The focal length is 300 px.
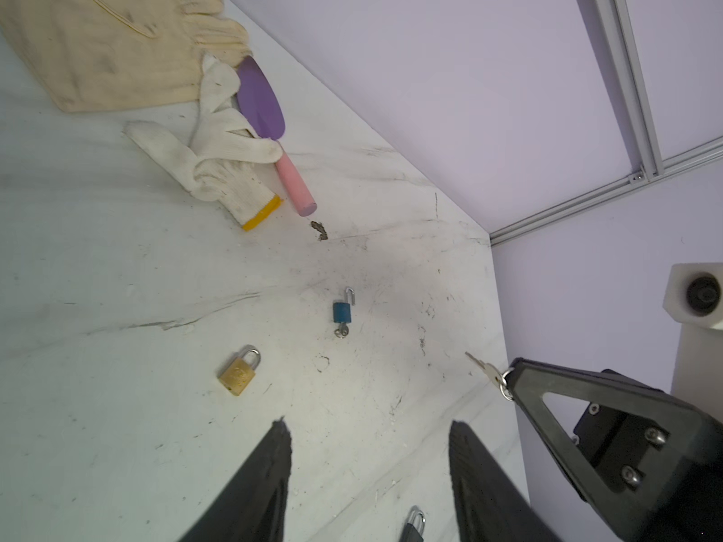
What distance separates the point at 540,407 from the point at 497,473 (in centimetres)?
10.3

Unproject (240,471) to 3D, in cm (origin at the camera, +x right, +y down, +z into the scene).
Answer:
(-2.9, 4.5, 7.5)

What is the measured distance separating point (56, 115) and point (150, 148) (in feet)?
0.22

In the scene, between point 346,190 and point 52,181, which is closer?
point 52,181

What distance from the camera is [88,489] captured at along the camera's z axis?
0.726ft

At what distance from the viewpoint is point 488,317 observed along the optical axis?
73.5 centimetres

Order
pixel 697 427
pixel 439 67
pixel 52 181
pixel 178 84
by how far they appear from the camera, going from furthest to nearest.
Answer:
pixel 439 67 → pixel 178 84 → pixel 52 181 → pixel 697 427

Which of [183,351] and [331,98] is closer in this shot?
[183,351]

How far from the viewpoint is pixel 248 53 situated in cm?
41.1

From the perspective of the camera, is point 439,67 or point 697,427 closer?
point 697,427

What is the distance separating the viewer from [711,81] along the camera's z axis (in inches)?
19.51

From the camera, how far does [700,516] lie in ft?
0.42

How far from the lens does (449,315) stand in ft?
2.01

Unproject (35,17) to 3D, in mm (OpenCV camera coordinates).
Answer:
(-280, -204, 272)

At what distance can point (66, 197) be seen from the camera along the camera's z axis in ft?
0.85

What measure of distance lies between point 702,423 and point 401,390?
35.6 cm

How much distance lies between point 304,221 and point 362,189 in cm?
15.3

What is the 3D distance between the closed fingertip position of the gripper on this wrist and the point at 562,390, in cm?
11.5

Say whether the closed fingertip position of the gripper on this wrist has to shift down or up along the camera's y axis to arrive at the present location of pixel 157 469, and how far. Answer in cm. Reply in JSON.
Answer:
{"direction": "down", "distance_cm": 9.6}

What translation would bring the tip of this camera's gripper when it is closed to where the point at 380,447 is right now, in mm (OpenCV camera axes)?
(23, 166, 307)

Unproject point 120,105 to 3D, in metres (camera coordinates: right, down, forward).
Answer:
(-0.230, -0.149, 0.301)

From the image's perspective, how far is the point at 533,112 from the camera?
1.900ft

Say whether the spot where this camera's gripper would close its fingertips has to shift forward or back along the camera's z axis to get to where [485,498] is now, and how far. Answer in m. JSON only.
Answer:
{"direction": "back", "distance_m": 0.027}

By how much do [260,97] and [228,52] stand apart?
58mm

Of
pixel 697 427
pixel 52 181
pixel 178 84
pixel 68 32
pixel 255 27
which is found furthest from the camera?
pixel 255 27

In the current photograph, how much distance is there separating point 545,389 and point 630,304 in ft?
2.31

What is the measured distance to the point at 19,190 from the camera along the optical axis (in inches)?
9.46
